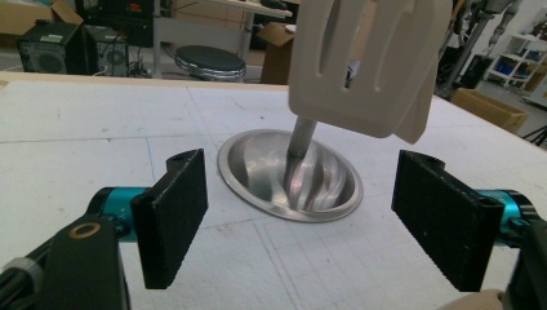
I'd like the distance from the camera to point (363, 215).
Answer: 253 mm
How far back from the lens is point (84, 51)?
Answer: 1437 mm
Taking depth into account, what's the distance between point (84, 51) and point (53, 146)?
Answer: 1530 mm
